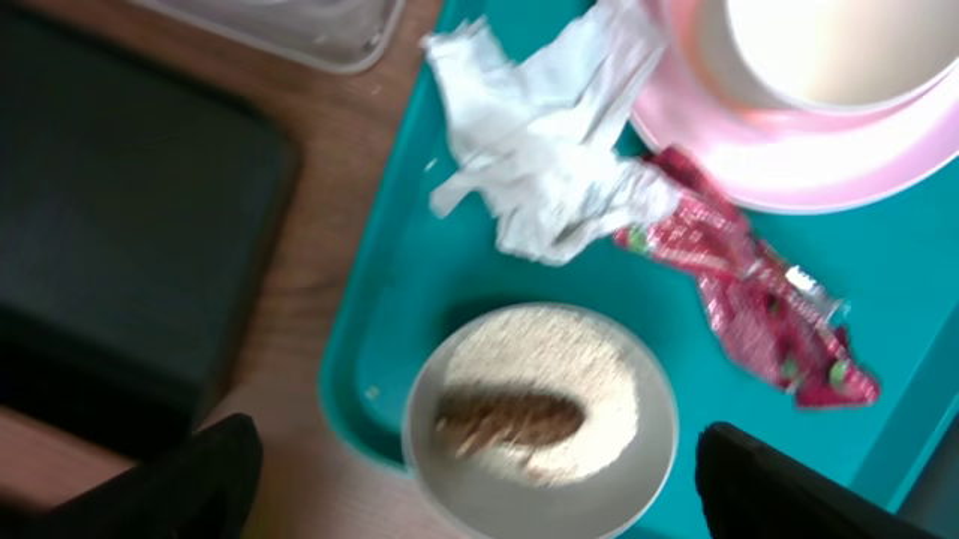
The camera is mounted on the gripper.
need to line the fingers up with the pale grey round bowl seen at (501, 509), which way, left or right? It's right for the pale grey round bowl seen at (501, 509).
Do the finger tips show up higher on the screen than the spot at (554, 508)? Yes.
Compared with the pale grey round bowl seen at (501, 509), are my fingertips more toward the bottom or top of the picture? The fingertips are nearer the top of the picture than the pale grey round bowl seen at (501, 509).
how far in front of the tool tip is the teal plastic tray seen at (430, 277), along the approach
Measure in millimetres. Something like 155 millimetres.
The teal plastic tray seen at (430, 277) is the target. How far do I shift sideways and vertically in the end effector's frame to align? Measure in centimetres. In the end effector's frame, pointing the fingers straight at the teal plastic tray seen at (430, 277) calls for a shift of 2.5 centimetres to the left and 4.3 centimetres down.
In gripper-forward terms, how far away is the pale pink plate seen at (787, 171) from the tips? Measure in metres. Approximately 0.152 metres.
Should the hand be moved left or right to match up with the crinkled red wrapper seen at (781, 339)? Looks like right.
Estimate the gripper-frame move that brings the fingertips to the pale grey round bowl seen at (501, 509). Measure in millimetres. In the end effector's own frame, reaching the pale grey round bowl seen at (501, 509) takes a move of 11 millimetres to the right, 139 millimetres down and 92 millimetres forward.
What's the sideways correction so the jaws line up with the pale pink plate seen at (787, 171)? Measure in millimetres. My estimate is 143 millimetres to the right.
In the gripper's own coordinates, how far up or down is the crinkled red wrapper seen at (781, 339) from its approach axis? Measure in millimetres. In the end effector's frame, the vertical correction needed to align with the crinkled red wrapper seen at (781, 339) is 53 millimetres down.
